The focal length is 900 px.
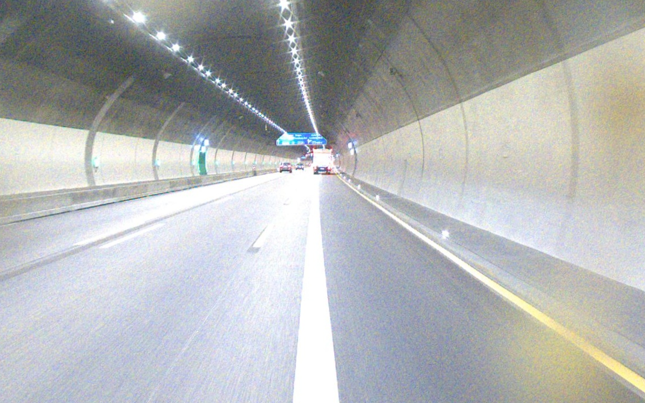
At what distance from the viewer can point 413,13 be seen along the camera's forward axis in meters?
23.0

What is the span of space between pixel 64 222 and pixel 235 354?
1622 centimetres

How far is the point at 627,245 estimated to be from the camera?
37.2 ft

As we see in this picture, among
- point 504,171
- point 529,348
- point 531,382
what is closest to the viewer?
point 531,382

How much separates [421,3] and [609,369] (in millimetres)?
15789

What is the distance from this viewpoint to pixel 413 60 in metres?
27.9

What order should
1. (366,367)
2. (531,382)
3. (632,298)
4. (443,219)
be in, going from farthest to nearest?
1. (443,219)
2. (632,298)
3. (366,367)
4. (531,382)

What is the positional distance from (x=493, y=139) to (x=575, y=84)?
6626mm

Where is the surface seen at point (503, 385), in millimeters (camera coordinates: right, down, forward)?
(1269, 1231, 6365)

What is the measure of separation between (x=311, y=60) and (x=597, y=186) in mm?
41390

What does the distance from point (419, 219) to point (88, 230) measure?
864 cm

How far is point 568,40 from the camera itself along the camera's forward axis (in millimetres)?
13628

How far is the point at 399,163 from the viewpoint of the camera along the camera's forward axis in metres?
44.6

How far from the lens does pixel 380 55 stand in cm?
3343

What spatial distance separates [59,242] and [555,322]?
11099 millimetres

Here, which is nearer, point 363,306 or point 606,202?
point 363,306

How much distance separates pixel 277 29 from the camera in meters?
44.6

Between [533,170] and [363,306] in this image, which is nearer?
[363,306]

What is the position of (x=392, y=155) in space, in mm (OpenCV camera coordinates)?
(3778, -2381, 48413)

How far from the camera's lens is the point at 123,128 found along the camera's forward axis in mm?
57425

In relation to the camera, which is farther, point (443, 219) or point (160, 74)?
point (160, 74)

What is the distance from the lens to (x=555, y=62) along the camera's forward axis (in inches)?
573

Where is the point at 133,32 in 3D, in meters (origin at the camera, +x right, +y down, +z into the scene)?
(-8.69, -7.44, 41.29)
